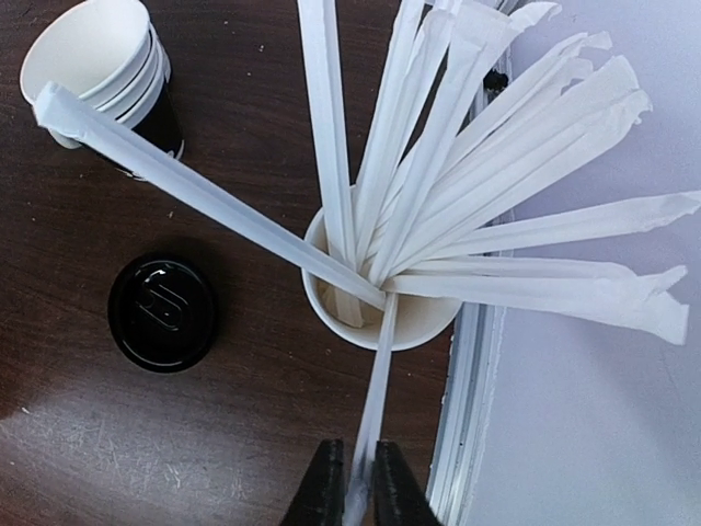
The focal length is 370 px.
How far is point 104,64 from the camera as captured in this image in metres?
0.152

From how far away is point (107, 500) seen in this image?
0.224 metres

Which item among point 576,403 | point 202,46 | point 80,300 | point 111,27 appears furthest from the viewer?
point 202,46

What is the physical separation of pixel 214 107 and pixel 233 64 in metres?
0.055

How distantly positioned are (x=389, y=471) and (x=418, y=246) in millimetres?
127

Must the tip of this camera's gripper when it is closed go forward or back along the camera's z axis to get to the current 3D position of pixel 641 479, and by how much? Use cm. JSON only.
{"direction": "forward", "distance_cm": 4.8}

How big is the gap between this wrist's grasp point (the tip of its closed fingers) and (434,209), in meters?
0.119

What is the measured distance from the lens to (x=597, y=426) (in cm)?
18.9

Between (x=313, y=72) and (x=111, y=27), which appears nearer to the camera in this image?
(x=313, y=72)

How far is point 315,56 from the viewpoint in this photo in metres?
0.120

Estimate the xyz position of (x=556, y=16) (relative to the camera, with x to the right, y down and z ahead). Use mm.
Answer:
(208, -252, 287)

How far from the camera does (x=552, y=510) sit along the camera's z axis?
199mm

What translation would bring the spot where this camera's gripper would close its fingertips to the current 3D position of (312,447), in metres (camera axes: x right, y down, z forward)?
(-0.035, 0.092, 0.173)

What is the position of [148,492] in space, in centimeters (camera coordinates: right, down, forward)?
(-17.2, 19.2, 23.3)

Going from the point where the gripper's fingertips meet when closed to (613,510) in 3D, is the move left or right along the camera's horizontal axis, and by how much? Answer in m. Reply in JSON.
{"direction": "right", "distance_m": 0.153}

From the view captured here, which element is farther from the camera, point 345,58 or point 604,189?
point 345,58

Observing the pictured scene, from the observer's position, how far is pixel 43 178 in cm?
26.4

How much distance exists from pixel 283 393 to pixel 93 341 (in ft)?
0.546

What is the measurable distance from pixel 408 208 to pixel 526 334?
0.193 m

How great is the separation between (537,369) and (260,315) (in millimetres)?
226

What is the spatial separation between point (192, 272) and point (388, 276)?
146 mm

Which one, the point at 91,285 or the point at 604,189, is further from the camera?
the point at 91,285

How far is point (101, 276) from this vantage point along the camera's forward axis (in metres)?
0.261

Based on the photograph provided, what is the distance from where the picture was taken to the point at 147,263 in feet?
0.813

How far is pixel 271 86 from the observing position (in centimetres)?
31.6

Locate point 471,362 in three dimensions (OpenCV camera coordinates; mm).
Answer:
(101, 88, 306)

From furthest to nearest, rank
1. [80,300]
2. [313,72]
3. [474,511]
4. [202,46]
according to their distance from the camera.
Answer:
1. [202,46]
2. [474,511]
3. [80,300]
4. [313,72]
